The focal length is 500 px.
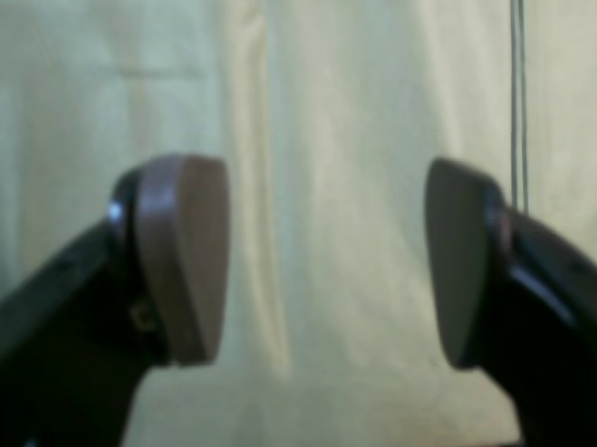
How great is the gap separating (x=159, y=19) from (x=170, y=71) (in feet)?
0.082

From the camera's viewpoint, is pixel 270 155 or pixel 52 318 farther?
pixel 270 155

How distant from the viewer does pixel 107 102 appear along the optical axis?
0.227 m

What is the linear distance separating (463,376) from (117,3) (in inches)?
9.26

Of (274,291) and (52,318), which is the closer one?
(52,318)

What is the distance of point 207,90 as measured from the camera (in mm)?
231

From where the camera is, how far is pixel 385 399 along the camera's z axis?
225mm

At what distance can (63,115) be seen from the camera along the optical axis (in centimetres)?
22.4

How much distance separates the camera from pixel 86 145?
0.224 meters

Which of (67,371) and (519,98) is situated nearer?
(67,371)

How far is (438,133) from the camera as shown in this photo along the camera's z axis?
0.239m

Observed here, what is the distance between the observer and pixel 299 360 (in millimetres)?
223

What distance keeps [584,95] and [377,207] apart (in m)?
0.126

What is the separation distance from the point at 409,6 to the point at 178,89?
0.120 metres

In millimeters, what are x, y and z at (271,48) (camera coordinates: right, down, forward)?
(-12, -83, 236)

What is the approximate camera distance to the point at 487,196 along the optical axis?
84mm

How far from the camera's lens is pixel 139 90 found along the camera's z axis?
0.229 metres

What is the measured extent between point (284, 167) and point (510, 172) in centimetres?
11.2

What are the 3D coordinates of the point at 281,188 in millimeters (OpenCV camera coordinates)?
(-8, -16, 230)

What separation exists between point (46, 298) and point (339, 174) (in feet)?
0.566

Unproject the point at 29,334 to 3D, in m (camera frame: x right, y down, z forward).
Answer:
(-0.035, 0.014, 0.066)
